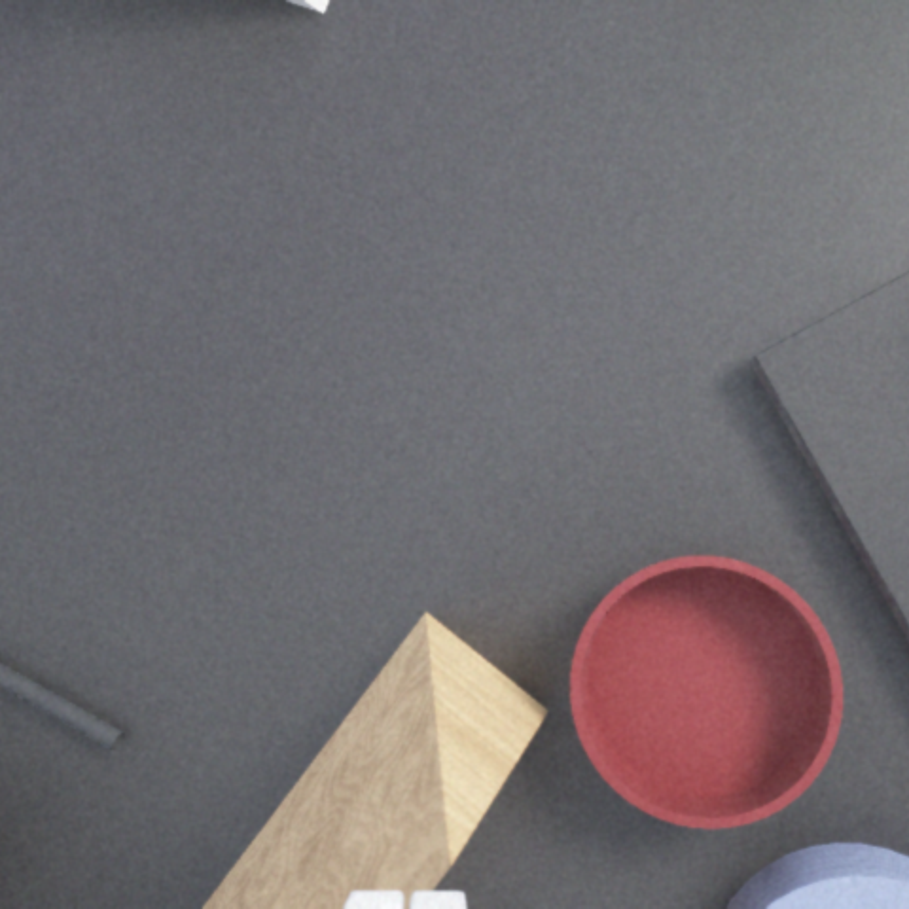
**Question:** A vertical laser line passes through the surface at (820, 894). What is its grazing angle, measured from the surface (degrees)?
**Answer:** Approx. 89 degrees

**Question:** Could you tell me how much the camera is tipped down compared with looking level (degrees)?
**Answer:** Approx. 77 degrees

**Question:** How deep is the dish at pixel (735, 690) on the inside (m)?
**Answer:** Approx. 0.013 meters

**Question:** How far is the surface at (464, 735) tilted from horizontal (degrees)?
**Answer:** Approx. 90 degrees

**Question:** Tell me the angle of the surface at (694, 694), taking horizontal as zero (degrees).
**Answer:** Approx. 0 degrees

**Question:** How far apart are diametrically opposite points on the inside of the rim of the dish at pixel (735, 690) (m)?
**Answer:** Approx. 0.049 meters

